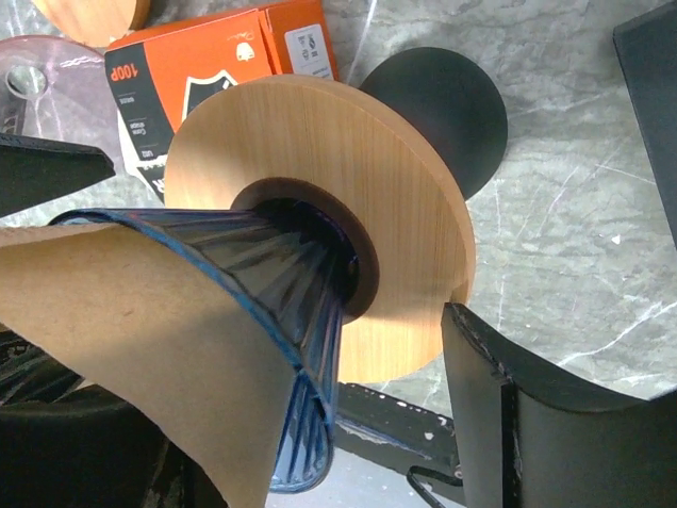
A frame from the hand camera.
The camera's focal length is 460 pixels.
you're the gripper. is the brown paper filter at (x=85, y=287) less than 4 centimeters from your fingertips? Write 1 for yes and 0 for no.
0
